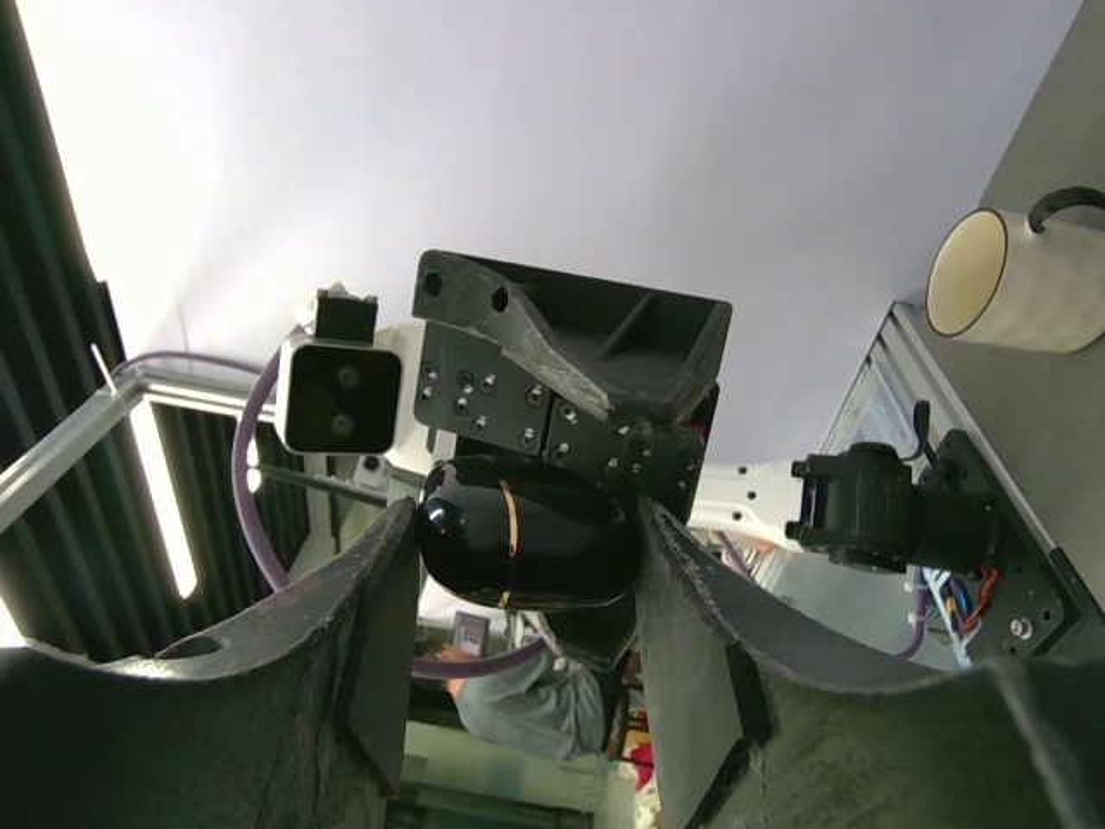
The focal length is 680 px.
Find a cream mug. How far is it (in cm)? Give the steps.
Pixel: (1014, 284)
Edge pixels: (1015, 215), (1015, 348)
Apparent size = 348 - 215 = 133 px
True size ≈ 8.9 cm
Distance from the camera = focal length · true size / apparent size = 680 · 8.9 / 133 = 45.5 cm
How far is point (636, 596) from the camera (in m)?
0.137
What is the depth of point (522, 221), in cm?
72.3
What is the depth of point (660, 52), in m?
0.612
